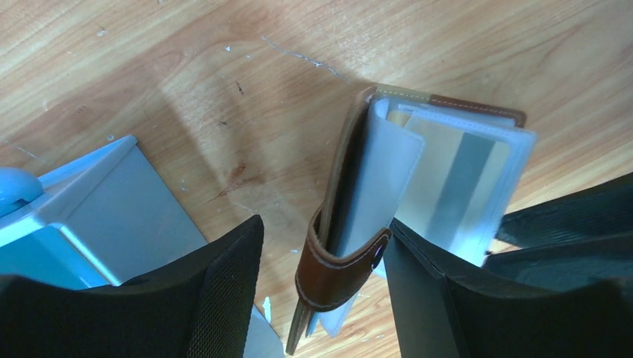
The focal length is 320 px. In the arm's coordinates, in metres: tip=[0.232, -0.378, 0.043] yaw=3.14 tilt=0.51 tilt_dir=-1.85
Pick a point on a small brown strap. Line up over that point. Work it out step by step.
Small brown strap: pixel (331, 277)
Where the gripper would land: (320, 222)
Gap right in the picture ≈ -0.002 m
Gap up in the picture ≈ 0.002 m
Picture right, in the arm's axes = (cos(yaw), sin(yaw)) = (cos(3.14), sin(3.14)) = (-1.000, 0.002)
Picture up, in the arm's axes = (-sin(yaw), cos(yaw)) = (-0.002, -1.000)
Move = gap right × picture right + gap up × picture up = -0.002 × (-1.000, 0.002) + 0.002 × (-0.002, -1.000) = (0.002, -0.002) m
Goal = tip + move = (0.232, -0.378) + (0.002, -0.002) = (0.234, -0.380) m
Distance to move = √(0.002² + (-0.002)²) = 0.003 m
Lined up before the move (within 0.02 m)? 0.003 < 0.02, so yes
